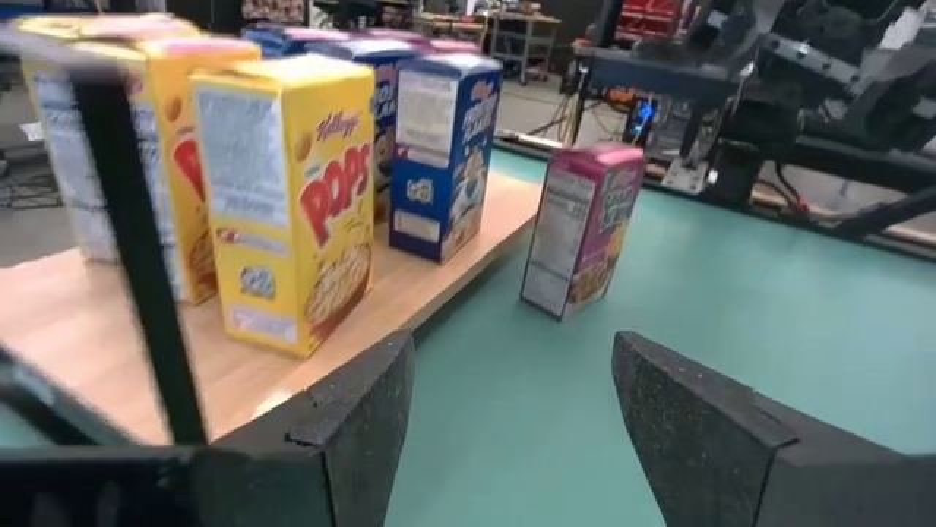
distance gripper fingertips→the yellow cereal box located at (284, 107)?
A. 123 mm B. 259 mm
A

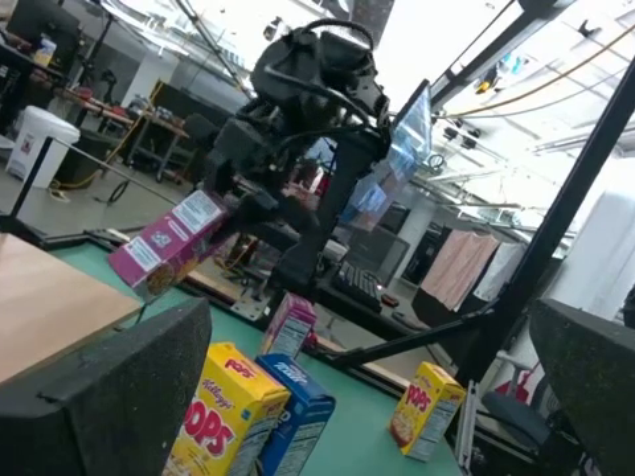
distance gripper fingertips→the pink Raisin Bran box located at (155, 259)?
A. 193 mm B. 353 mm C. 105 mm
B

